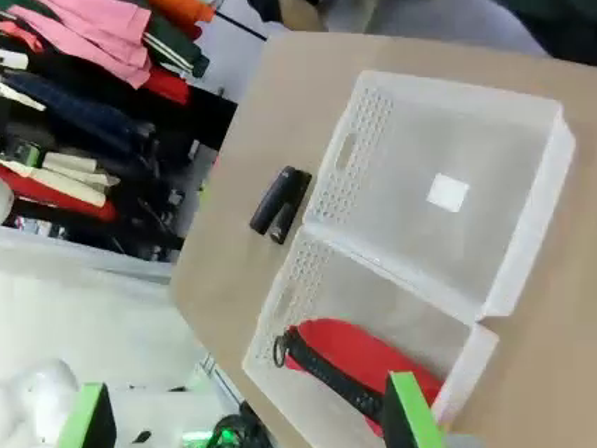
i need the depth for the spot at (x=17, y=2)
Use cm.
About 140.8 centimetres

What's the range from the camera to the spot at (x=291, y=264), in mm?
About 658 millimetres

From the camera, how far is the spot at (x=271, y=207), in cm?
About 76.2 centimetres

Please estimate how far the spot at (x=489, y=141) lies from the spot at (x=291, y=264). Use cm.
About 29.1 centimetres

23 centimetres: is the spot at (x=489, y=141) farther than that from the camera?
Yes

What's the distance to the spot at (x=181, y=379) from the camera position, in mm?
About 2246 millimetres

